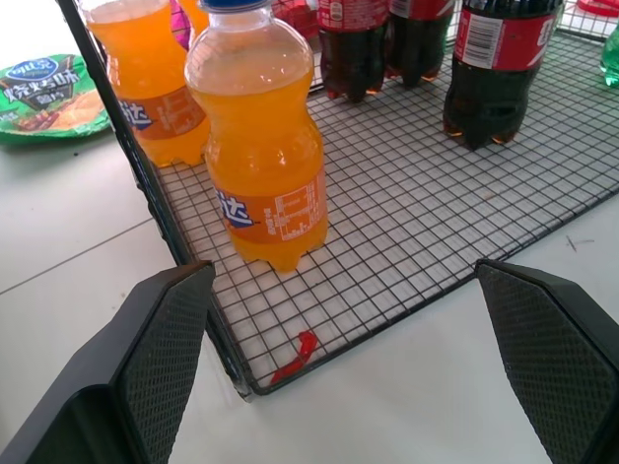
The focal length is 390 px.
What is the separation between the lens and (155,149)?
300 mm

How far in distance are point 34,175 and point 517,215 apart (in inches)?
15.11

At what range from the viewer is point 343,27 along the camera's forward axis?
315mm

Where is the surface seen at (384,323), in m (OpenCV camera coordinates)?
(0.040, 0.049, 0.209)

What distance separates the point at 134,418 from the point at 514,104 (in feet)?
0.990

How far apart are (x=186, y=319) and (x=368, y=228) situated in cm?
19.0

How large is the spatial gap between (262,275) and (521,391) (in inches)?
6.92

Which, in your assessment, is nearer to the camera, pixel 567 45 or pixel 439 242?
pixel 439 242

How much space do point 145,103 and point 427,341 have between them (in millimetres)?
240

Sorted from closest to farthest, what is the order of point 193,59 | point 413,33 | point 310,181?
point 193,59 < point 310,181 < point 413,33

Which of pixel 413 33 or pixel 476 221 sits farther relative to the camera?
pixel 413 33

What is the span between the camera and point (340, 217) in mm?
271

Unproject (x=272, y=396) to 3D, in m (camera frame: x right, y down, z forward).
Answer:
(-0.018, 0.080, 0.189)

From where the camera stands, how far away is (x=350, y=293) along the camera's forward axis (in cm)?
22.7

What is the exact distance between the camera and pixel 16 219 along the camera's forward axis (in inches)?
11.67

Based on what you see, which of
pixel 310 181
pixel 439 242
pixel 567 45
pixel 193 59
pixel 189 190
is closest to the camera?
pixel 193 59

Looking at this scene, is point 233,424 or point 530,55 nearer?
point 233,424

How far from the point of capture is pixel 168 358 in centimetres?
7.4

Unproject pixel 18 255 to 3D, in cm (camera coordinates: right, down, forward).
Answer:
(-20.4, 1.7, 27.0)

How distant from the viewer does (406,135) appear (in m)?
0.332

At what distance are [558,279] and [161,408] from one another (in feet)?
0.269

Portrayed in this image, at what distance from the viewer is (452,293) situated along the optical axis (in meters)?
0.220

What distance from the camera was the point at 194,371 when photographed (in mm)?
88
